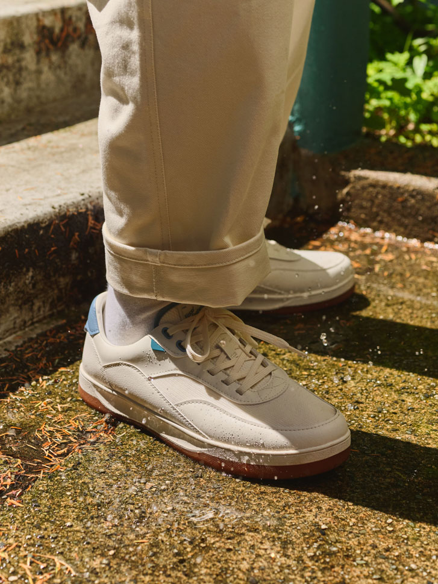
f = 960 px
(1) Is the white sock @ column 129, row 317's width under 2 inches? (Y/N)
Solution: N.
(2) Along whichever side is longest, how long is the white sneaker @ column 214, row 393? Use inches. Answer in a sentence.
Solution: The actual length of the white sneaker @ column 214, row 393 is close to 12 inches.
